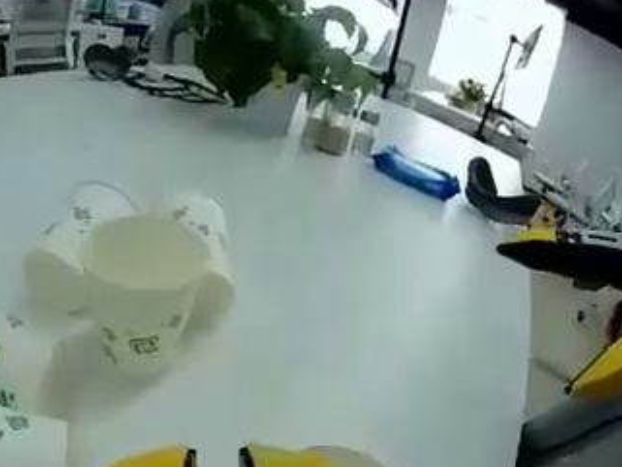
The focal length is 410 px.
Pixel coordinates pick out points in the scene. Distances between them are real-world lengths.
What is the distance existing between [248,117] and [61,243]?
0.590m

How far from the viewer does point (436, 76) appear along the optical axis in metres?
5.188

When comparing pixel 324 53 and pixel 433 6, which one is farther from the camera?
pixel 433 6

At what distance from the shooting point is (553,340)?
7.050ft

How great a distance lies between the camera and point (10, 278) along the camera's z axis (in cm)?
25.5

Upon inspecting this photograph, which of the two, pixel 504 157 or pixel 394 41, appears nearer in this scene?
pixel 504 157

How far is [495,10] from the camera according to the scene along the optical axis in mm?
4540

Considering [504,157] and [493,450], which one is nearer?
[493,450]

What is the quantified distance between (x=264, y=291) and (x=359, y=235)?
0.187 meters

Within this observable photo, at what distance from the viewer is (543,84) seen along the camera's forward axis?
442.3 cm

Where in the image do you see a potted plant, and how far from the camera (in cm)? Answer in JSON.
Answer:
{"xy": [256, 33], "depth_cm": 61.4}

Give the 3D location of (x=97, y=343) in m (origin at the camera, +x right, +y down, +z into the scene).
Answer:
(-0.140, 0.074, 0.239)

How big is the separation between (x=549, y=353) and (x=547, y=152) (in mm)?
3520

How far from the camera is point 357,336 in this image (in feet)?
1.097

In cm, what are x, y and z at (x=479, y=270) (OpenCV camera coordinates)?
(23.4, 4.6, 52.7)

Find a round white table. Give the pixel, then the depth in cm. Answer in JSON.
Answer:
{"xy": [402, 295], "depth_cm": 41.0}

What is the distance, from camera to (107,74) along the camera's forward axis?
89.1cm

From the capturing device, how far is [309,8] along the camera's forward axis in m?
0.692

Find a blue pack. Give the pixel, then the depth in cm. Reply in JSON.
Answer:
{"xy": [411, 169], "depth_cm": 75.4}

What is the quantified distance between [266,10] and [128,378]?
25.47 inches
